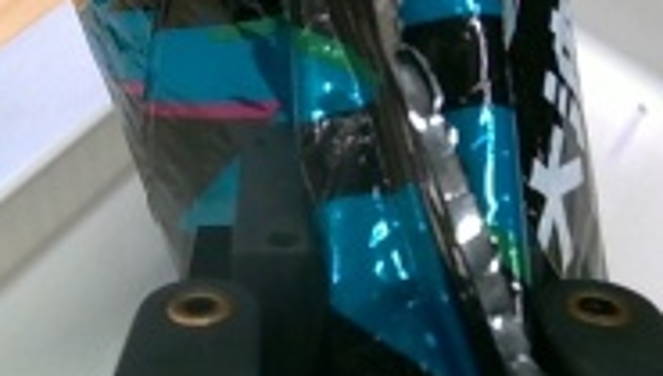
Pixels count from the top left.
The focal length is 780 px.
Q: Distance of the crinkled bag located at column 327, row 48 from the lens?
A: 8.5 cm.
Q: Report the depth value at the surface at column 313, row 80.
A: 8.5 cm.
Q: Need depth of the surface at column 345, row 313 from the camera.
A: 8.1 cm.
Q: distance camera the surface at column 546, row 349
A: 7.3 cm.
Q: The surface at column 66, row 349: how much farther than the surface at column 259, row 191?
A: 13.3 cm.
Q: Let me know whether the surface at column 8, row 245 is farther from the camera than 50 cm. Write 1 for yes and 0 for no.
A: 0
